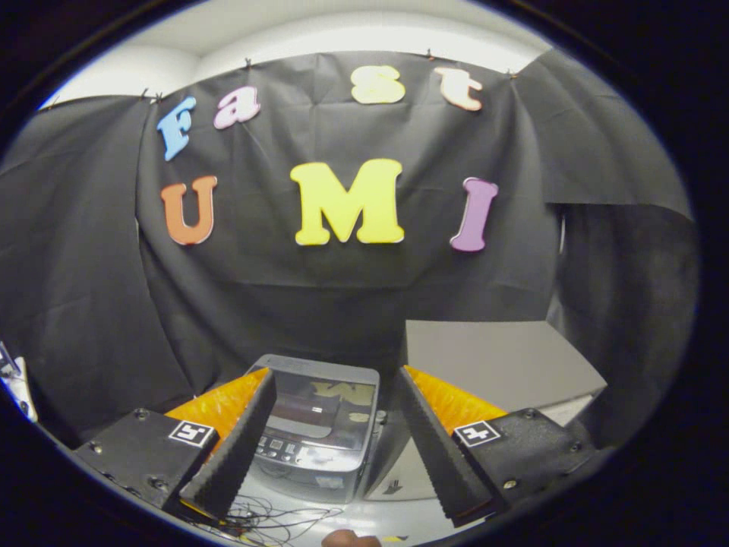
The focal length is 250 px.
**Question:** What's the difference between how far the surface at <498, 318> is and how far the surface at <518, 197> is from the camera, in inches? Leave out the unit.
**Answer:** 3.5

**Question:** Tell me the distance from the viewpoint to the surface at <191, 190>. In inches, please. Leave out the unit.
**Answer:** 16.7

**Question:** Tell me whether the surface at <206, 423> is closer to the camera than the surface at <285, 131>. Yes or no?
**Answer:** yes

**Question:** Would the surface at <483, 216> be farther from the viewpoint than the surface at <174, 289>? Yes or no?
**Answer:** no

